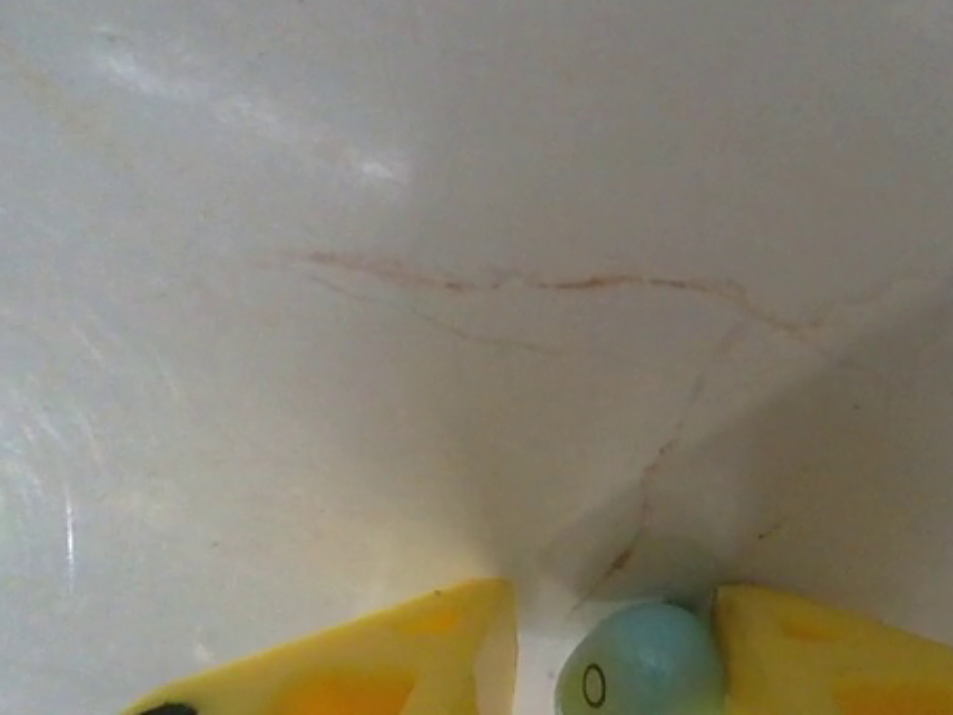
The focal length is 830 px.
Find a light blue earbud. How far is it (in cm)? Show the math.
Location: (642, 690)
Edge pixels: (559, 676), (722, 708)
Apparent size = sqrt((722 - 559)^2 + (708 - 676)^2) = 166 px
True size ≈ 1.7 cm
Distance = focal length * true size / apparent size = 830 * 1.7 / 166 = 8.5 cm
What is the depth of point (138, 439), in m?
0.085
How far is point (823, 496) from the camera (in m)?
0.079
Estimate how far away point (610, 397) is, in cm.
7.5
